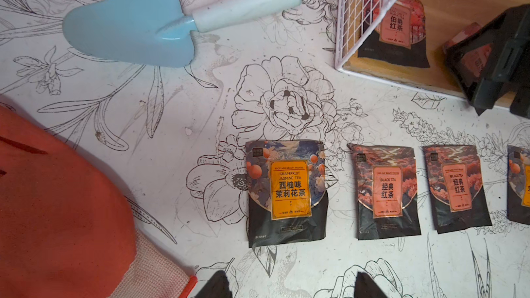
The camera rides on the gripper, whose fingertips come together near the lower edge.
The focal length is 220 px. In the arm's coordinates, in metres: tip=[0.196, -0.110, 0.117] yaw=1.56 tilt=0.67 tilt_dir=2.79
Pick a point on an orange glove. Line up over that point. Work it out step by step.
Orange glove: pixel (57, 221)
Spot straight below the gripper: (264, 241)
Gap right in the picture ≈ -0.150 m
Gap up in the picture ≈ 0.019 m
Picture right, in the arm's axes = (cos(yaw), sin(yaw)) = (cos(1.56), sin(1.56)) = (0.011, 1.000)
Picture up, in the arm's axes = (-sin(yaw), cos(yaw)) = (-1.000, 0.011)
Move = gap right × picture right + gap up × picture up = -0.150 × (0.011, 1.000) + 0.019 × (-1.000, 0.011) = (-0.021, -0.150) m
Target = tip + move = (0.196, -0.110) + (-0.021, -0.150) = (0.175, -0.260) m
Length of the move = √((-0.021)² + (-0.150)²) = 0.151 m
Already lined up (within 0.02 m)? 0.151 ≥ 0.02, so no
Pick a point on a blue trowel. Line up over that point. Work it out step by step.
Blue trowel: pixel (132, 25)
Spot straight below the gripper: (264, 241)
Gap right in the picture ≈ -0.116 m
Gap up in the picture ≈ 0.174 m
Picture right, in the arm's axes = (cos(yaw), sin(yaw)) = (cos(1.56), sin(1.56)) = (0.011, 1.000)
Picture up, in the arm's axes = (-sin(yaw), cos(yaw)) = (-1.000, 0.011)
Move = gap right × picture right + gap up × picture up = -0.116 × (0.011, 1.000) + 0.174 × (-1.000, 0.011) = (-0.175, -0.114) m
Target = tip + move = (0.196, -0.110) + (-0.175, -0.114) = (0.021, -0.224) m
Length of the move = √((-0.175)² + (-0.114)²) = 0.209 m
Already lined up (within 0.02 m)? 0.209 ≥ 0.02, so no
